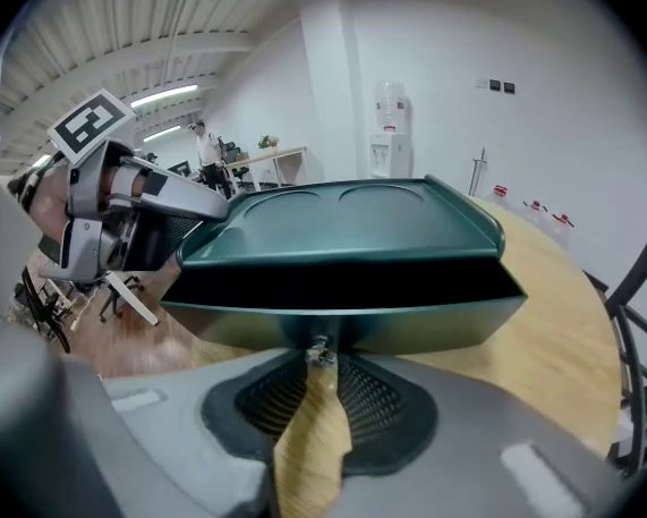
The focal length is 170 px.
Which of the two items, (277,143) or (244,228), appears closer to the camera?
(244,228)

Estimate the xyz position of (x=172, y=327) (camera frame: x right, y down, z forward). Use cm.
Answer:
(-105.4, 46.7, 91.5)

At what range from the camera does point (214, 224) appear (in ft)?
0.481

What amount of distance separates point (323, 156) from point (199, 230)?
2.219m

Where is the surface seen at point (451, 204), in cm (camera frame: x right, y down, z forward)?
(10.9, -4.7, 12.4)

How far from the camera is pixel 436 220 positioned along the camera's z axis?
4.45 inches

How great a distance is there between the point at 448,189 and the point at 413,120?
6.055 ft

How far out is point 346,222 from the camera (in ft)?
0.395

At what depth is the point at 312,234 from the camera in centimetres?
11.6

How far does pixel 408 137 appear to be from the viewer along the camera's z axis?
1312 millimetres

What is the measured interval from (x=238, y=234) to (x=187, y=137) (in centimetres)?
712.8

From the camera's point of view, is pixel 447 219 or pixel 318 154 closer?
pixel 447 219

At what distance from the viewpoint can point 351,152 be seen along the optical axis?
1.692 m

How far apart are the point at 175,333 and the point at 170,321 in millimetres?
146

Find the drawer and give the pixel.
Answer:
(408, 323)

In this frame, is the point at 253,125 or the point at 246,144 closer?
the point at 253,125

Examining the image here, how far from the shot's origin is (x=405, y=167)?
1.477 metres

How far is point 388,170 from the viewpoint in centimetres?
143.9
